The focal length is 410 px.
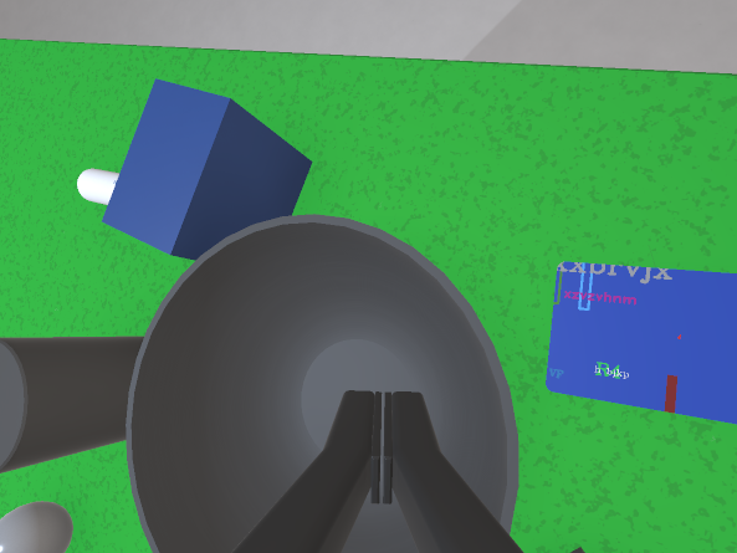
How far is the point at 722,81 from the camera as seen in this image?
158 millimetres

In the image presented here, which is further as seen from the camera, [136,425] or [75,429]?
[75,429]

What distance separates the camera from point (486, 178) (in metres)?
0.188

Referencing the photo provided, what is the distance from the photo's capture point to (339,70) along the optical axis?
0.737ft

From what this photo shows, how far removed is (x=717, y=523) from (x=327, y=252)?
17.3cm

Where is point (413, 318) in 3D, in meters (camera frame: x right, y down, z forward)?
(0.020, 0.018, 0.177)

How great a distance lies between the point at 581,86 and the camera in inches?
6.98

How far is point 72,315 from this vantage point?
279mm

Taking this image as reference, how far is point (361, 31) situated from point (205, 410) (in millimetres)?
1126

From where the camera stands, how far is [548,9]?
902 mm

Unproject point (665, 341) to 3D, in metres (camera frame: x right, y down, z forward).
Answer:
(0.113, 0.025, 0.153)

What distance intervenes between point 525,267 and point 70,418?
209mm

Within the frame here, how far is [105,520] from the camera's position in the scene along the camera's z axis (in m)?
0.246

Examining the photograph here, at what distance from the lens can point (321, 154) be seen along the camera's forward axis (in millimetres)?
222

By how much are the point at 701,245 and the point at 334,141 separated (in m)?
0.170

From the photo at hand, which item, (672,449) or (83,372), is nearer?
(672,449)

